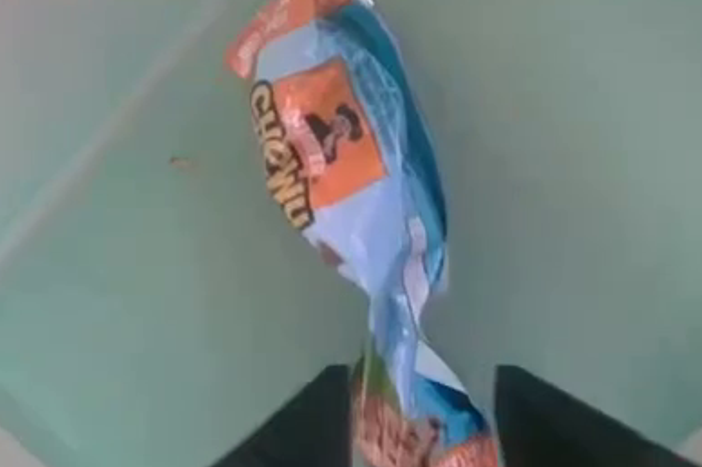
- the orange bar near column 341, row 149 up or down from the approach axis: up
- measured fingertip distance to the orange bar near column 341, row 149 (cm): 5
